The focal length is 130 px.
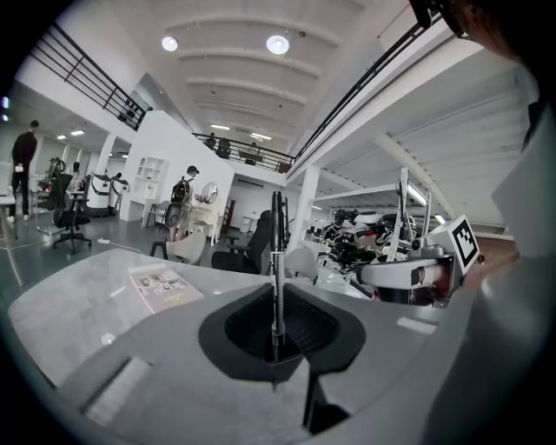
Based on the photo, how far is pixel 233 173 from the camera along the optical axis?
3542 millimetres

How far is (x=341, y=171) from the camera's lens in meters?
3.208

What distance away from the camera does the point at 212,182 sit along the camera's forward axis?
3.391 meters

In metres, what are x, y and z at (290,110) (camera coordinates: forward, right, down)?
(5.235, 0.636, -5.256)

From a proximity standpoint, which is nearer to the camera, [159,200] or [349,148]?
[349,148]

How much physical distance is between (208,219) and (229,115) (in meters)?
6.769

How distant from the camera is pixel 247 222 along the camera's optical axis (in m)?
5.317

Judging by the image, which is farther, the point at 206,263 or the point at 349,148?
the point at 206,263

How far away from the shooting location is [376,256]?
1216 mm

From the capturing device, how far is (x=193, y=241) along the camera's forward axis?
1.031 m

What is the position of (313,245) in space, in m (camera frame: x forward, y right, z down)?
(2.539, 0.715, 0.518)

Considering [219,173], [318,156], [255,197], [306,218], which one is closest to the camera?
[318,156]

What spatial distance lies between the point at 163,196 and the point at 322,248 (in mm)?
4343

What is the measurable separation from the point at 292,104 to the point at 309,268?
6754 millimetres

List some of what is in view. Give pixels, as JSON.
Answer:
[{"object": "marker", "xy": [276, 260]}]

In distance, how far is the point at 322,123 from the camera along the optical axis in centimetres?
299.1

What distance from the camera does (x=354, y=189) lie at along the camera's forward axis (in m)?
3.634

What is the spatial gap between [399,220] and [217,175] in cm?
392.9
